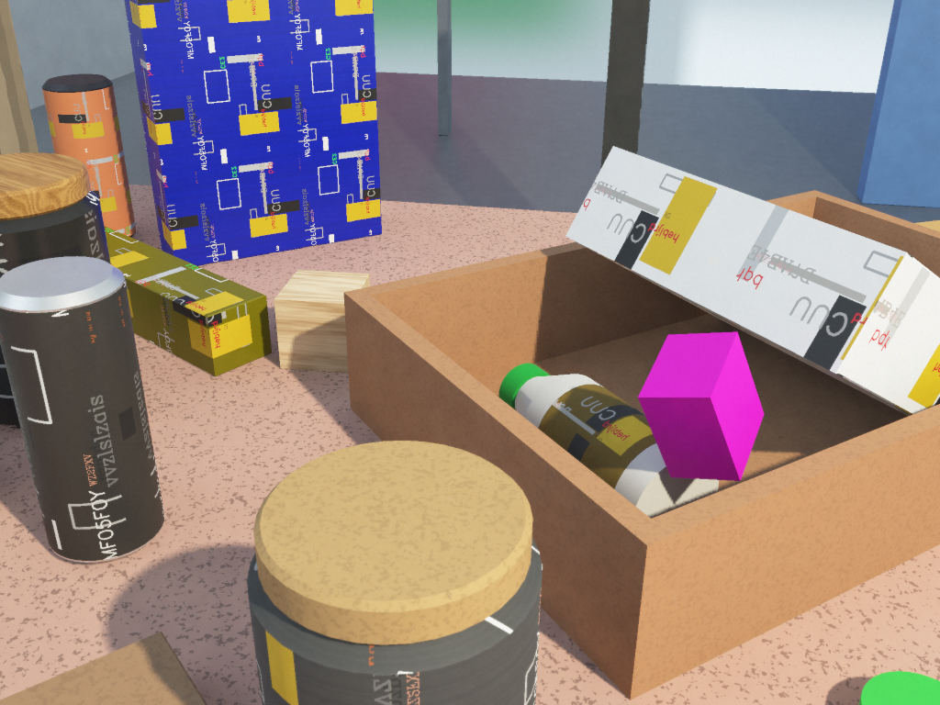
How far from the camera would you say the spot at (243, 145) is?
748 millimeters
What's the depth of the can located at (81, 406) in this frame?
403 millimeters
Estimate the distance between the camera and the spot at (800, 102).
4566 millimeters
